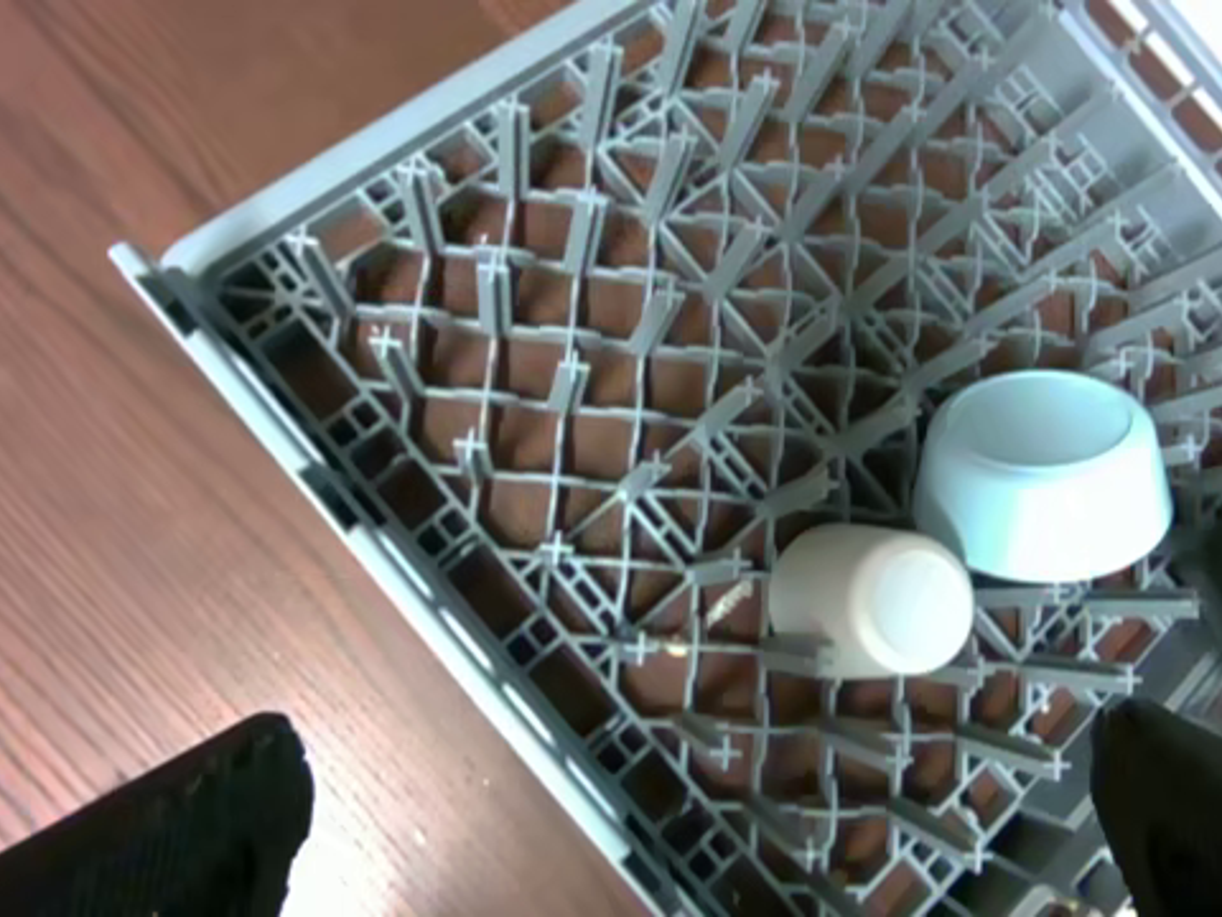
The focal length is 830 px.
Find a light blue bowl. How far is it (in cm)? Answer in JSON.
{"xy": [1039, 472], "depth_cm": 34.9}
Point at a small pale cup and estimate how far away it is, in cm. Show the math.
Position in the image: (874, 599)
Opposite edges: (870, 526), (870, 678)
Span in the image = 678 - 526 = 152 px
Actual span: about 6.6 cm
Depth = focal length * actual span / span in the image = 830 * 6.6 / 152 = 36.0 cm
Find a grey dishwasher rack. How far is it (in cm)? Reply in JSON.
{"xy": [507, 383], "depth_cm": 42.5}
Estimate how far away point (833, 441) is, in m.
0.45
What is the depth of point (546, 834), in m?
0.40
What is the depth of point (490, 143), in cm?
43.2
